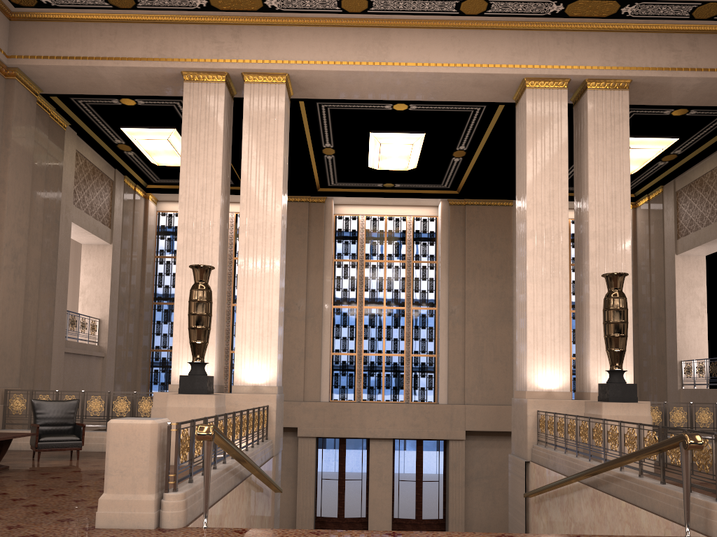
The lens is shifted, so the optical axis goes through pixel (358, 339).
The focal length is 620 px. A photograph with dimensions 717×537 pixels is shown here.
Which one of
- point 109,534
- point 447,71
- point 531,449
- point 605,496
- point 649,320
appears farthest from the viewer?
point 649,320

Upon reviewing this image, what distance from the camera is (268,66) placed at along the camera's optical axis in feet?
33.7

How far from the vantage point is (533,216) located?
10.2 metres

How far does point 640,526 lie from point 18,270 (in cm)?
1021

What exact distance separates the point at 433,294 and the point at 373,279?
177 centimetres

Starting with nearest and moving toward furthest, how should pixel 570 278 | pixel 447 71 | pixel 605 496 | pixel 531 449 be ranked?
pixel 605 496 → pixel 531 449 → pixel 447 71 → pixel 570 278

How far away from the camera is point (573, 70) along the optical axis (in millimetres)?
10253

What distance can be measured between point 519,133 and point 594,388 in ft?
15.0

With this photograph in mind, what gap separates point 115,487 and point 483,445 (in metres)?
13.4

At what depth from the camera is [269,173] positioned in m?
10.3

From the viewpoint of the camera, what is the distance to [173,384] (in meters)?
9.99

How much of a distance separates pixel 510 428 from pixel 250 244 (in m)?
9.27

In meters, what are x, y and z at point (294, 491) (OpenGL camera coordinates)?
(-1.74, -4.16, -16.78)

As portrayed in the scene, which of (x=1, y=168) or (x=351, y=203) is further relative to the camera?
(x=351, y=203)

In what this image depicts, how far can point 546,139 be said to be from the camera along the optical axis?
10335 millimetres

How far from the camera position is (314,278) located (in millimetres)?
16952

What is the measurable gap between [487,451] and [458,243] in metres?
5.77

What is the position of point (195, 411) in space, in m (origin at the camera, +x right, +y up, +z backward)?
(-2.21, -0.98, -8.38)

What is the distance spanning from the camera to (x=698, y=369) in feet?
46.2

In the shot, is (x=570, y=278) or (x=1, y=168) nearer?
(x=1, y=168)

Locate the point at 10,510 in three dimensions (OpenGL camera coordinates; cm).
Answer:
(-294, -145, -522)

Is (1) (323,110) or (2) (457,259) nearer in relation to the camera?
(1) (323,110)

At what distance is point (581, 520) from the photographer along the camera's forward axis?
24.1 feet
